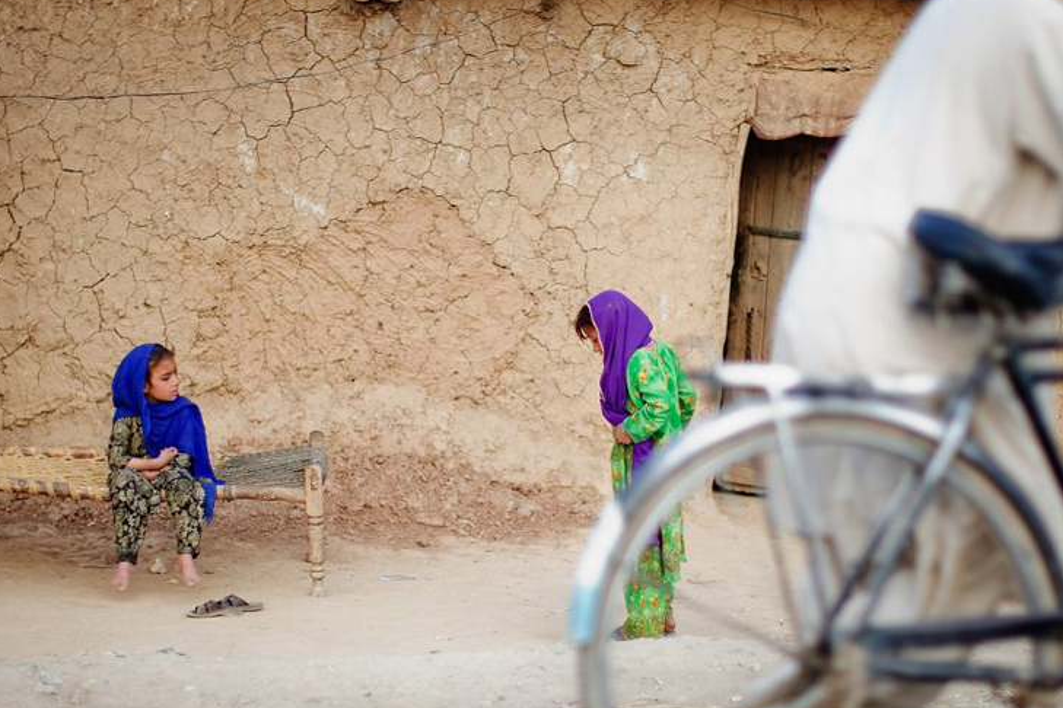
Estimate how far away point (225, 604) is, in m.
5.504
